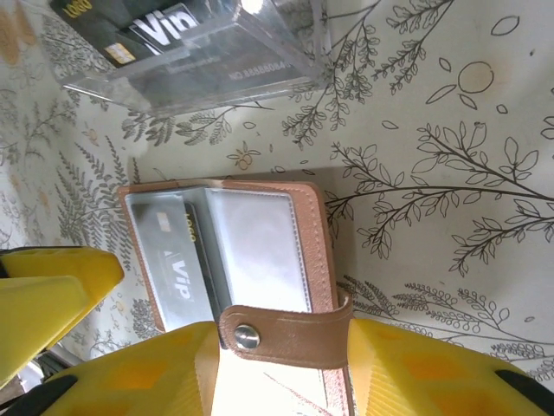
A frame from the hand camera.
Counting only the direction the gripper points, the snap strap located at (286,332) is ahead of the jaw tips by 2 cm.
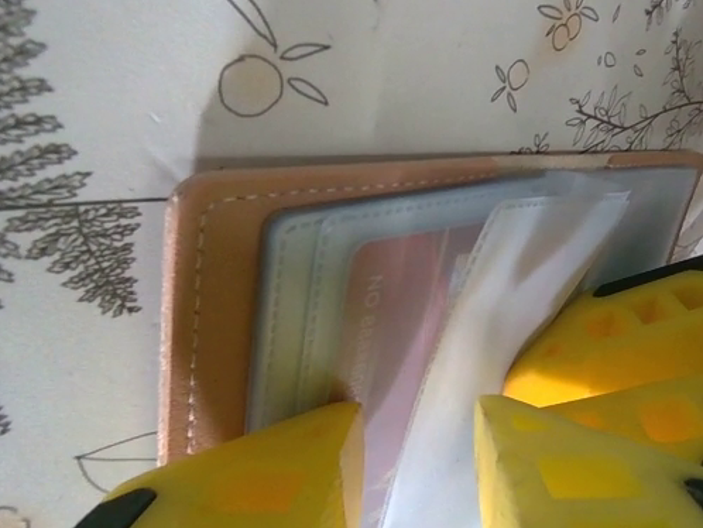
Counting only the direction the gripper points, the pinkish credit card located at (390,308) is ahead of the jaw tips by 1 cm.
